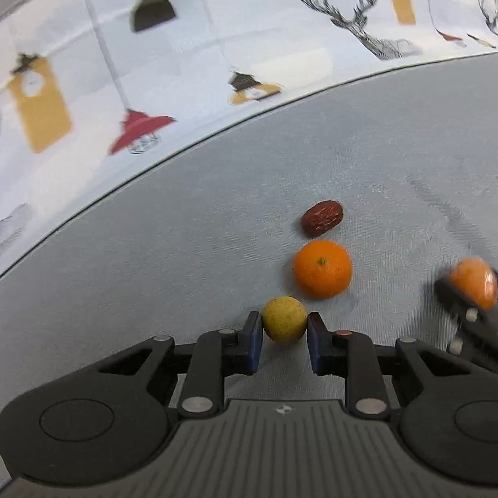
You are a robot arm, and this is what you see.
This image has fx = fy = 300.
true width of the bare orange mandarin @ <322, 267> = 0.035 metres
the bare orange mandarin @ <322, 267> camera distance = 0.170 metres
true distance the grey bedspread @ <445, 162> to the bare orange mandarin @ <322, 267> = 0.179 metres
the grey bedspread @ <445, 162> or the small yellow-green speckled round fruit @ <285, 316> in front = the small yellow-green speckled round fruit
